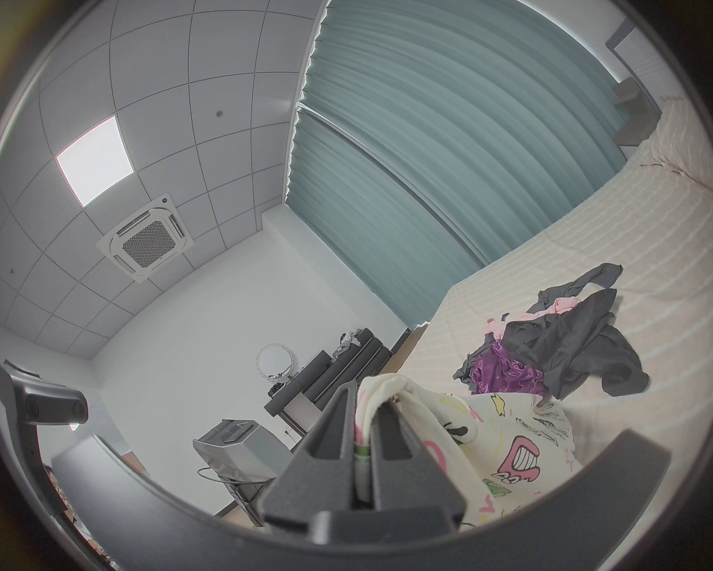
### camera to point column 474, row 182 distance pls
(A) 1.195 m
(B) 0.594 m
(A)

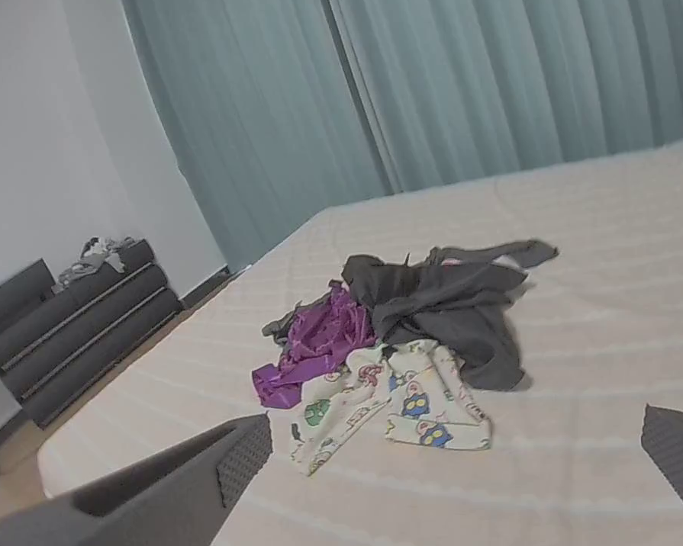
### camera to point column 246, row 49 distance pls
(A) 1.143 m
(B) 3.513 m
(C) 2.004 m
(C)

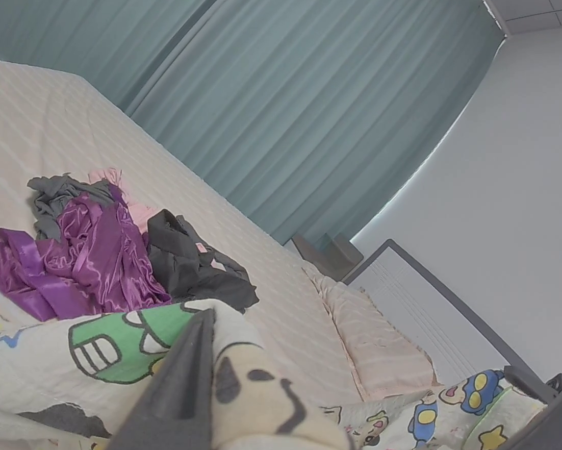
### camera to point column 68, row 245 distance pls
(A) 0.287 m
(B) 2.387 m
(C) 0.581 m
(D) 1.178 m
(A)

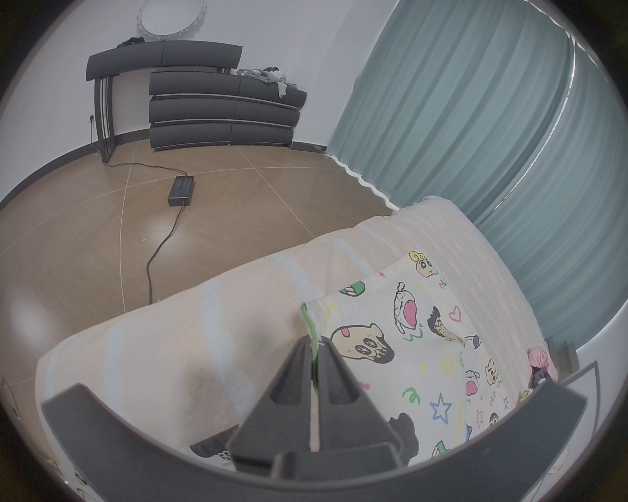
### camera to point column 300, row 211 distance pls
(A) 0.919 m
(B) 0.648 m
(A)

